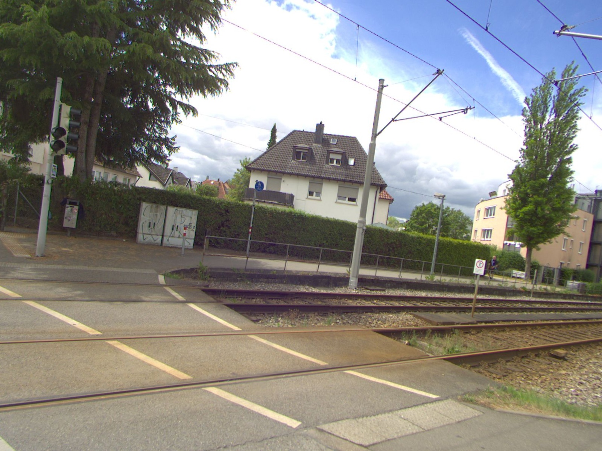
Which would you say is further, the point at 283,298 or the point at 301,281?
the point at 301,281

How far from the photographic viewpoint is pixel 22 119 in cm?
1362

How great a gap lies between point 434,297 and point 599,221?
47156 millimetres

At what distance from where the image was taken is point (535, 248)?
3889cm

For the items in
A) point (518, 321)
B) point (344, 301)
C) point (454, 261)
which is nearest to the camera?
point (344, 301)

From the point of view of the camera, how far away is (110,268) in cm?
871

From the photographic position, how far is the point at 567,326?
12860mm

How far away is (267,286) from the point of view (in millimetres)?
11197

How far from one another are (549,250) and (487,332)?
38.5 m

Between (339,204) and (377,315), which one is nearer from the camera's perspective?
(377,315)

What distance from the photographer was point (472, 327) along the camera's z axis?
362 inches

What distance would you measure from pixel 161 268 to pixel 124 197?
4.32 m

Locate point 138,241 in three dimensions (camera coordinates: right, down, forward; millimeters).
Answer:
(-5568, 545, 12543)

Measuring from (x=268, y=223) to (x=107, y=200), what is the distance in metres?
6.21

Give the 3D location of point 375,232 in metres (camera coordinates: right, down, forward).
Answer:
(3.88, 0.33, 19.60)

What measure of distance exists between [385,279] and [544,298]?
15258 millimetres

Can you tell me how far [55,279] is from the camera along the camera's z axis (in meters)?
6.98

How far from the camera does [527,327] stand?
1098 cm

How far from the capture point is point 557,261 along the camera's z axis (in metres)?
42.6

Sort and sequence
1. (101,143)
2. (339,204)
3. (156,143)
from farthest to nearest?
(339,204), (101,143), (156,143)

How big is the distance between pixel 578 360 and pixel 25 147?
16033 millimetres

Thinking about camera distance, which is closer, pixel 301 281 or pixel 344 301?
pixel 344 301

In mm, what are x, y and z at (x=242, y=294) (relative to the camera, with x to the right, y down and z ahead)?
(-1448, 1645, 9069)
